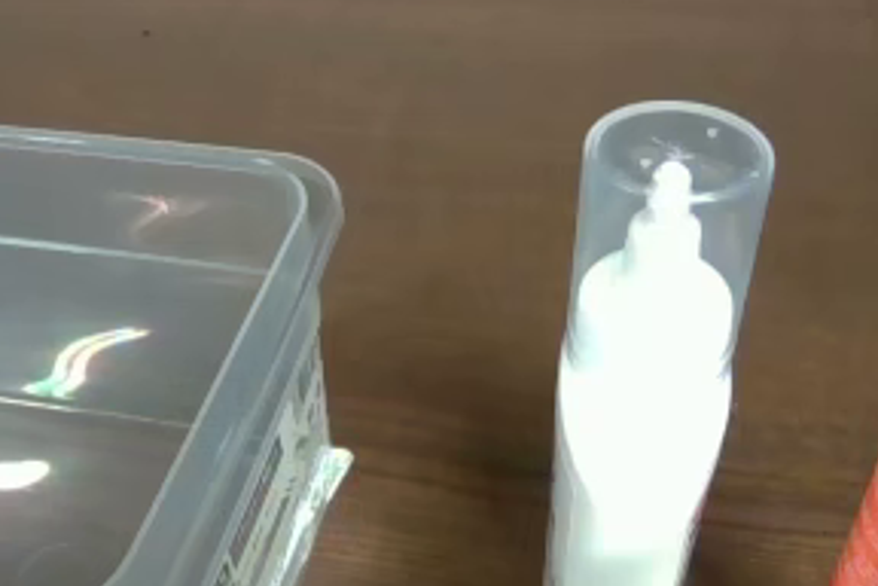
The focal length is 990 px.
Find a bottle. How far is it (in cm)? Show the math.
Location: (656, 410)
Edges: (558, 404), (724, 424)
Size in the image = sqrt((724 - 558)^2 + (424 - 404)^2) = 167 px
Actual size ≈ 2.9 cm
Distance = focal length * actual size / size in the image = 990 * 2.9 / 167 = 17.2 cm
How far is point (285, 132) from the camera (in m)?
0.421
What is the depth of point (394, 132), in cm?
41.7
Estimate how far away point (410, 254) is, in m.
0.360
